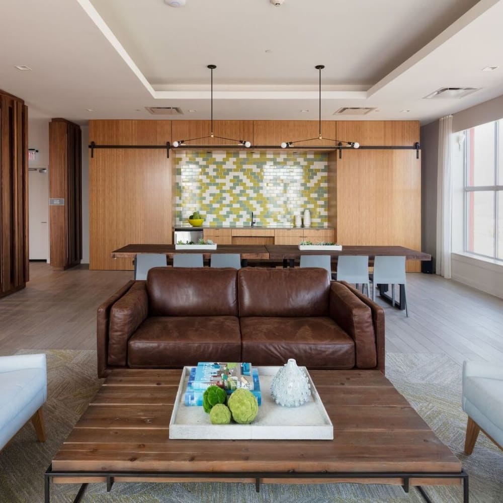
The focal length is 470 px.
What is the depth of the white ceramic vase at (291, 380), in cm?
202.9
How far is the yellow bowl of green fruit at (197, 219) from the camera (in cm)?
795.3
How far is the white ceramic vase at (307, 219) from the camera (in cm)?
914.1
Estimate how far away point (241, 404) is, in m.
1.835
